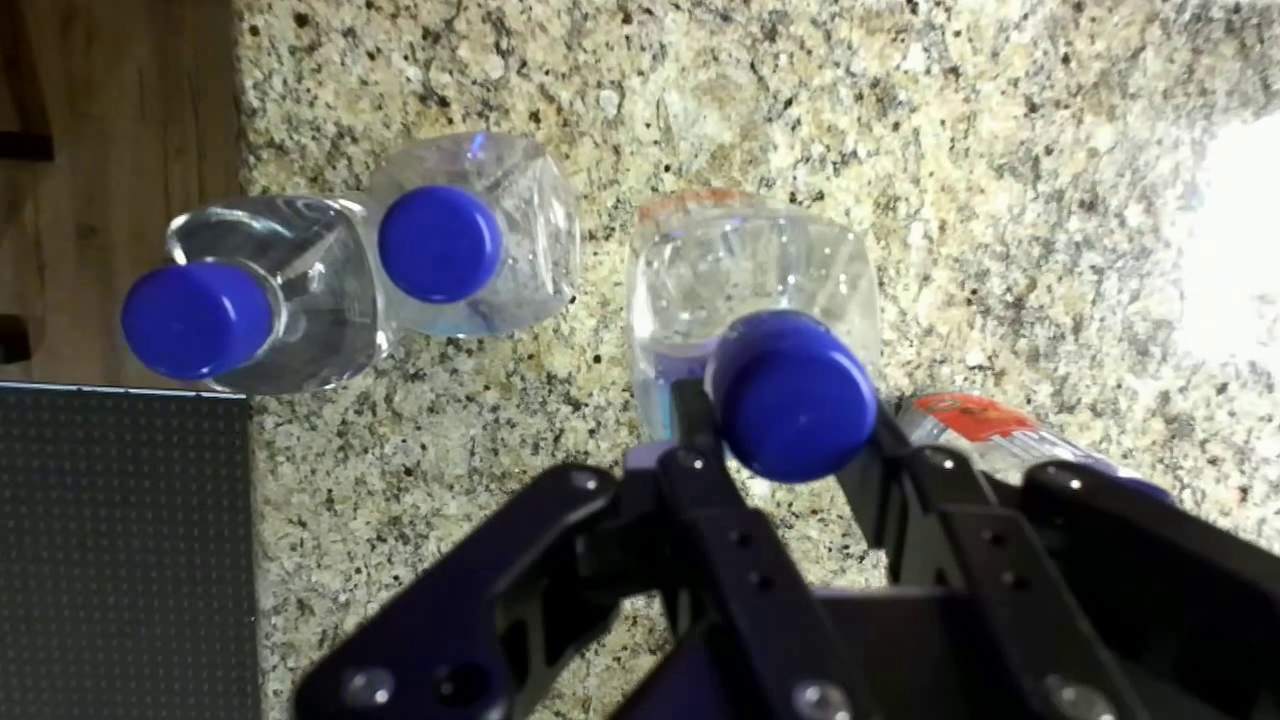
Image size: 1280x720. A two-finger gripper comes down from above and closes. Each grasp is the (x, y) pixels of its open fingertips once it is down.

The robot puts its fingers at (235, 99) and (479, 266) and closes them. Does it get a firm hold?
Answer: No

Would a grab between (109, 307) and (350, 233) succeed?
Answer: Yes

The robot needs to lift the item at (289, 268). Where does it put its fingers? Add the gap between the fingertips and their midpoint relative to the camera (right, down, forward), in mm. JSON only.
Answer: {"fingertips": [[342, 158], [573, 322]], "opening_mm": 90, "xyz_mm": [-60, -39, 242]}

